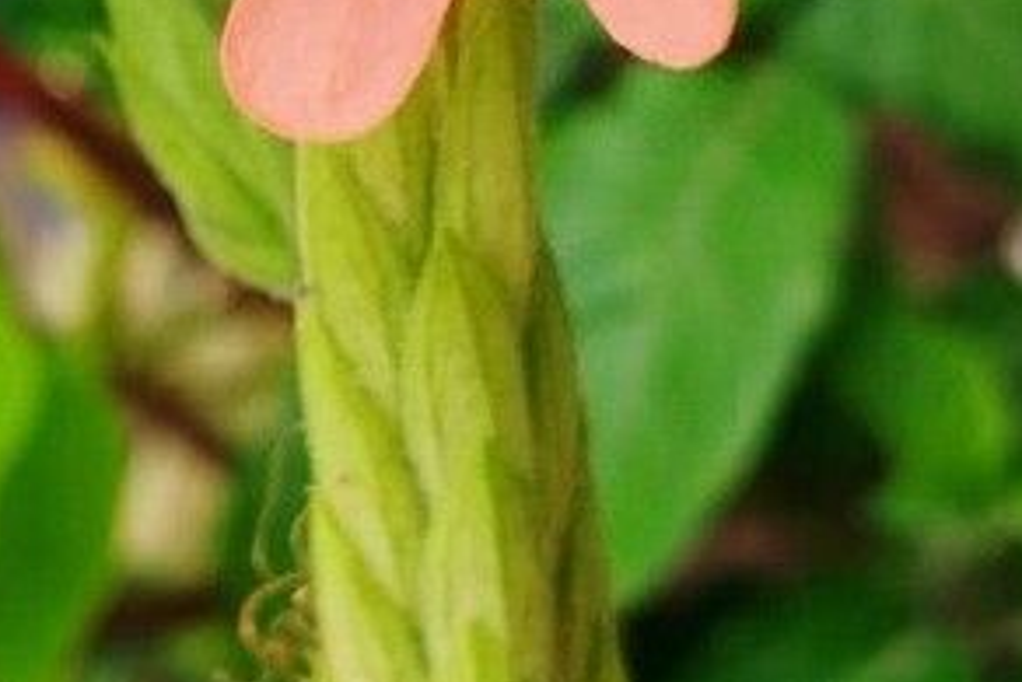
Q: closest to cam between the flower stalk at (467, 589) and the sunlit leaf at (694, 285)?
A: the flower stalk
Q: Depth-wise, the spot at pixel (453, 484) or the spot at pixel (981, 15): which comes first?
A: the spot at pixel (453, 484)
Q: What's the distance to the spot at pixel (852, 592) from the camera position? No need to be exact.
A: approx. 35 centimetres
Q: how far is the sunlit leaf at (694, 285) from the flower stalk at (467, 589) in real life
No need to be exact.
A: approx. 12 centimetres
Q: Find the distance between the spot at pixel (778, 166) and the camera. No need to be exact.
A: approx. 33 centimetres
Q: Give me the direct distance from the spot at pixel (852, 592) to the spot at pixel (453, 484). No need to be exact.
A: approx. 16 centimetres
